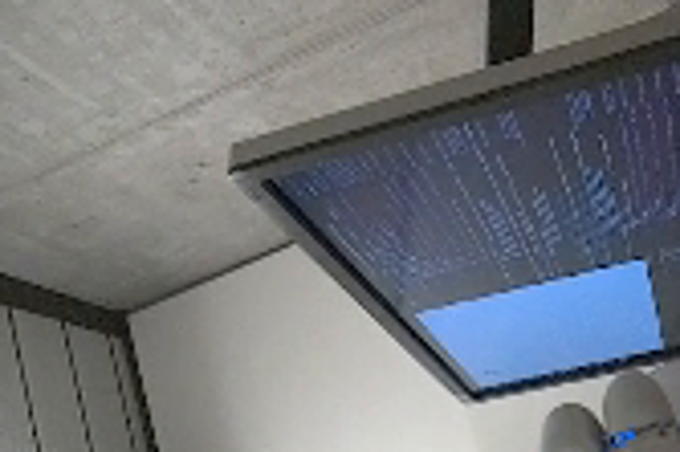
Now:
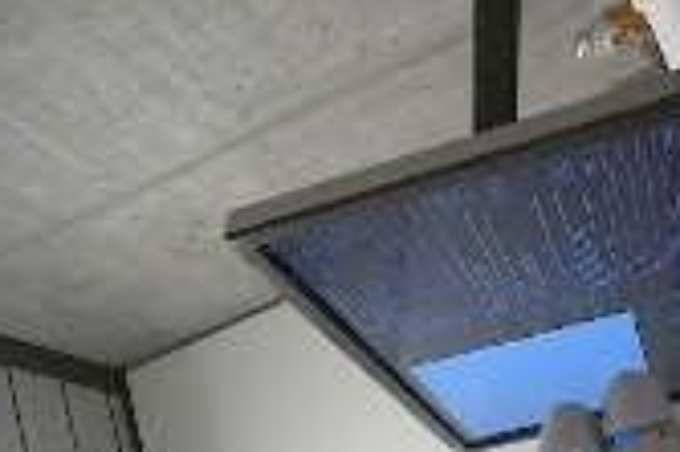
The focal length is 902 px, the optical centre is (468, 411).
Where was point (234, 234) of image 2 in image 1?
[238, 167]
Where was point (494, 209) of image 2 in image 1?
[508, 148]
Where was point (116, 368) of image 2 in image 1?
[118, 311]
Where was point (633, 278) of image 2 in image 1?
[648, 224]
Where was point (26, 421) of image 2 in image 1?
[28, 365]
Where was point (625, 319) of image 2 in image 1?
[639, 267]
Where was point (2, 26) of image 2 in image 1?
out of view
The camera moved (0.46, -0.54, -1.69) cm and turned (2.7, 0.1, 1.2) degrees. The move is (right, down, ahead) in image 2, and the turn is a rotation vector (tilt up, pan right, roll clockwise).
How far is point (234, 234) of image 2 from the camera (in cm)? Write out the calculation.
In image 1: (238, 167)
Lens distortion: small, but non-square pixels can throw off triangulation
Estimated depth ~ 66.9 cm
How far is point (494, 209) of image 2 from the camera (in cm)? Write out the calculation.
In image 1: (508, 148)
Lens distortion: small, but non-square pixels can throw off triangulation
Estimated depth ~ 68.2 cm
